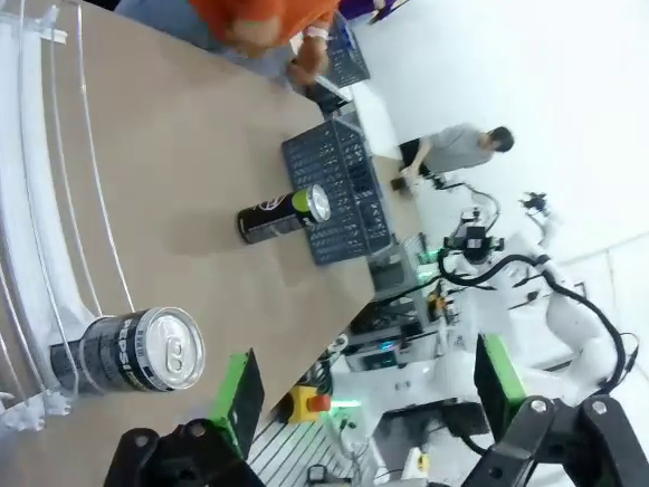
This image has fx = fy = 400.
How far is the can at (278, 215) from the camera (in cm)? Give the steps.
True size ≈ 14.6 cm
Opposite edges: (238, 229), (327, 200)
Apparent size = √((327 - 238)² + (229 - 200)²) = 94 px
Depth = focal length × true size / apparent size = 400 × 14.6 / 94 = 62.1 cm
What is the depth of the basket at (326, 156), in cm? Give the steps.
True size ≈ 27.8 cm
Opposite edges: (318, 126), (356, 256)
Apparent size = √((356 - 318)² + (256 - 126)²) = 135 px
Depth = focal length × true size / apparent size = 400 × 27.8 / 135 = 82.4 cm
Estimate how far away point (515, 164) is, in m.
3.912
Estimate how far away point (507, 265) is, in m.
1.038
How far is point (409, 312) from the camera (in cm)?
282.3
